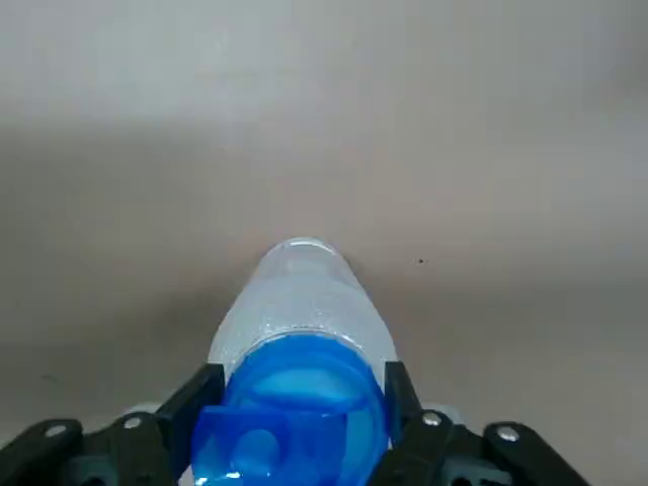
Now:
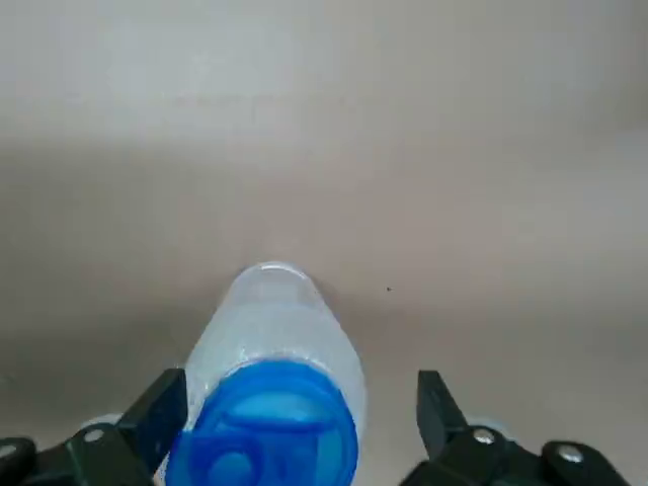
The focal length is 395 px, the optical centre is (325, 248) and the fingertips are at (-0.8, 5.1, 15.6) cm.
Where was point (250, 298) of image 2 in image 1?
[277, 272]
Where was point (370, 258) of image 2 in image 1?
[398, 232]
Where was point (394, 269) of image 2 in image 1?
[423, 242]
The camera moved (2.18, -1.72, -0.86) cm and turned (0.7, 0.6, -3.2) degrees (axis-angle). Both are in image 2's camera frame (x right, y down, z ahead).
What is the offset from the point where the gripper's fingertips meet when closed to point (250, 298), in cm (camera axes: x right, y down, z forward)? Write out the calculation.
Match in image 1: (277, 272)
Lens distortion: small
Corrected for the turn = (277, 272) rotated by (-0.7, -0.6, 3.2) degrees = (271, 274)
Parallax in y = 274 - 298 = -24 px
Pixels from centre = 274 - 248 = 26 px
Depth = (focal length * move down - pixels from centre * move ahead) / parallax = (395 * (-1.72) - 26 * (-0.86)) / (-24) = (-679.4 - (-22.36)) / (-24) = -657.04 / (-24) = 27.4 cm
Right of the camera = (x - centre x) * depth / focal length = (250 - 325) * 27.4 / 395 = -5.2 cm
Down from the camera = (y - centre y) * depth / focal length = (298 - 248) * 27.4 / 395 = 3.5 cm
Offset = (right, down, depth) - fingertips = (-5.2, 3.5, 27.4) - (-0.8, 5.1, 15.6) = (-4.4, -1.6, 11.8) cm
Is that point where the fingertips would close? no
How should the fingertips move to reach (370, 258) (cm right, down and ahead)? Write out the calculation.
Match in image 1: (398, 232)
Lens distortion: small
Corrected for the turn = (398, 232) rotated by (-0.7, -0.6, 3.2) degrees = (394, 241)
Parallax in x = 394 - 370 = 24 px
Pixels from centre = 394 - 325 = 69 px
Depth = (focal length * move right - pixels from centre * move ahead) / parallax = (395 * 2.18 - 69 * (-0.86)) / 24 = (861.1 - (-59.34)) / 24 = 920.44 / 24 = 38.4 cm
Right of the camera = (x - centre x) * depth / focal length = (370 - 325) * 38.4 / 395 = 4.4 cm
Down from the camera = (y - centre y) * depth / focal length = (258 - 248) * 38.4 / 395 = 1.0 cm
Offset = (right, down, depth) - fingertips = (4.4, 1.0, 38.4) - (-0.8, 5.1, 15.6) = (5.2, -4.1, 22.8) cm
Is that point where the fingertips would close? no
